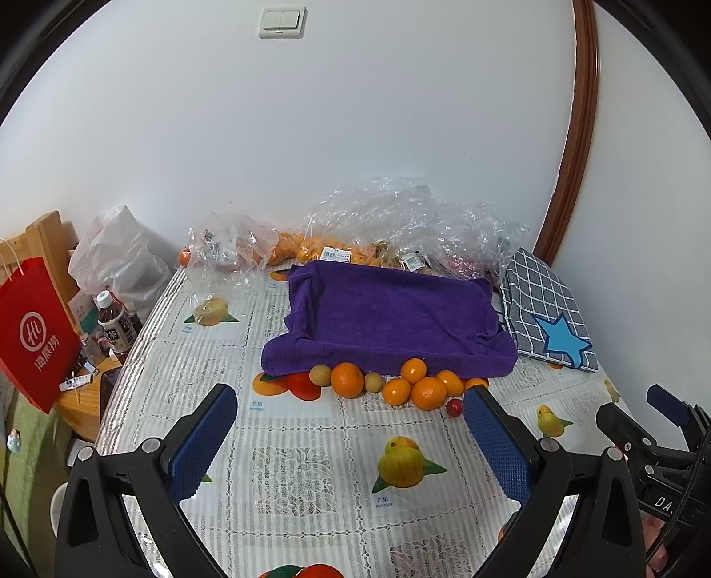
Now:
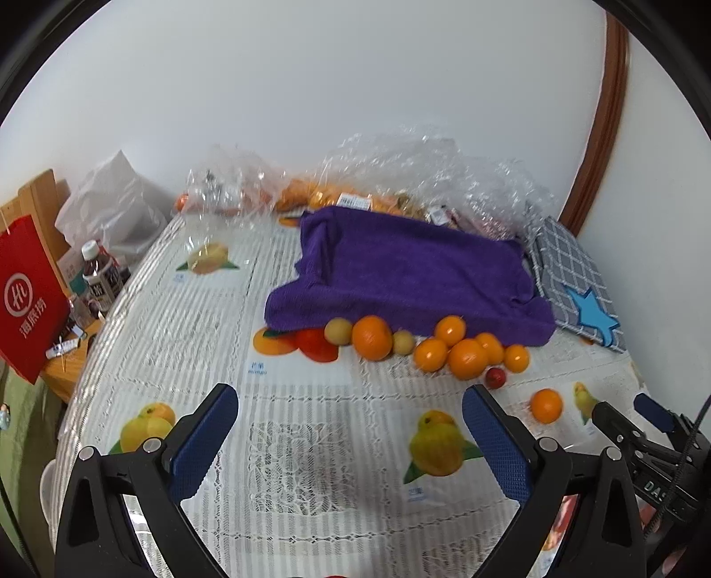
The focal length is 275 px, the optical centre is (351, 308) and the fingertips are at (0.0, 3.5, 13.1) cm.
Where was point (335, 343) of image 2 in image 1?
[318, 384]
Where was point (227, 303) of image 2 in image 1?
[230, 353]
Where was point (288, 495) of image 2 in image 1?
[283, 501]
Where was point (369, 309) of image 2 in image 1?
[345, 356]
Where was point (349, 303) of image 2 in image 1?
[328, 352]
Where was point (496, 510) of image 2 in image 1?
[455, 516]
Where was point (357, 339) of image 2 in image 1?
[335, 381]
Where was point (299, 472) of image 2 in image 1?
[291, 484]
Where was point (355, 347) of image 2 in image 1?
[333, 387]
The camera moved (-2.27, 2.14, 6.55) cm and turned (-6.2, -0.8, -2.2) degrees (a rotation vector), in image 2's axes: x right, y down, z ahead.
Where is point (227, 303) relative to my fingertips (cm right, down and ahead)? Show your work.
Match in image 1: (230, 353)
Lens distortion: too large to triangulate
Depth by eye ≈ 28.3 cm
Right of the camera ≈ -13.7 cm
Down from the camera ≈ -0.5 cm
Offset = (right, down, depth) − fingertips = (-13.7, -0.5, 28.3) − (0.0, 3.5, 13.1) = (-13.7, -4.0, 15.2) cm
Would the fingertips close on that exact spot? no
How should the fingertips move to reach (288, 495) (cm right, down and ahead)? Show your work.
Match in image 1: (283, 501)
Lens distortion: too large to triangulate
Depth by eye ≈ 16.1 cm
Right of the camera ≈ -4.5 cm
Down from the camera ≈ 13.5 cm
Offset = (right, down, depth) − fingertips = (-4.5, 13.5, 16.1) − (0.0, 3.5, 13.1) = (-4.5, 10.0, 3.0) cm
Would the fingertips close on that exact spot? no
